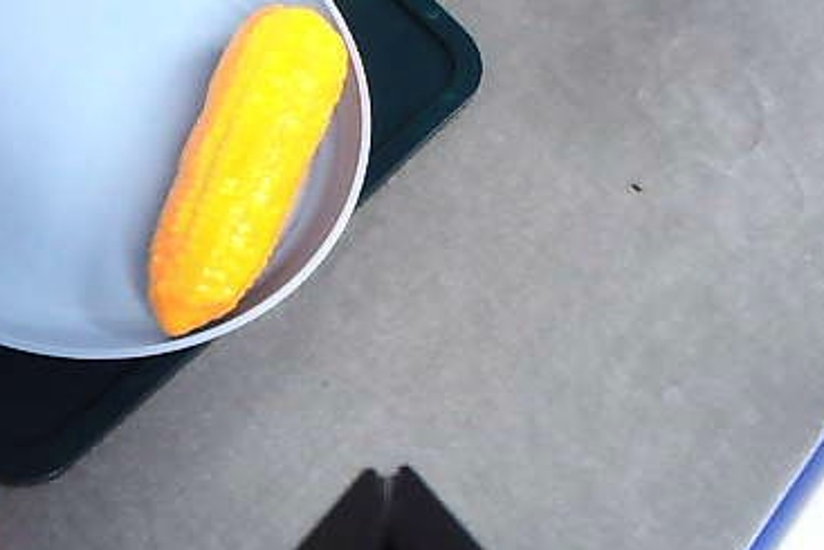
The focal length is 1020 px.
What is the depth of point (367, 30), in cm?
45.2
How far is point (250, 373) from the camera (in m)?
0.39
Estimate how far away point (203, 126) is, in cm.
37.6
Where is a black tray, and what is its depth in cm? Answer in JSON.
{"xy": [10, 411], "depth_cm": 36.2}
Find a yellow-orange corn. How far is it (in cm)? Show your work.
Position in the image: (275, 86)
Opposite edges: (174, 335), (307, 9)
Size in the image = √((307 − 174)² + (335 − 9)²) = 352 px
Real size ≈ 13.3 cm
Depth = focal length × real size ÷ size in the image = 1020 × 13.3 ÷ 352 = 38.5 cm
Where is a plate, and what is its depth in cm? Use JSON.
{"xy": [16, 57], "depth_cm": 40.7}
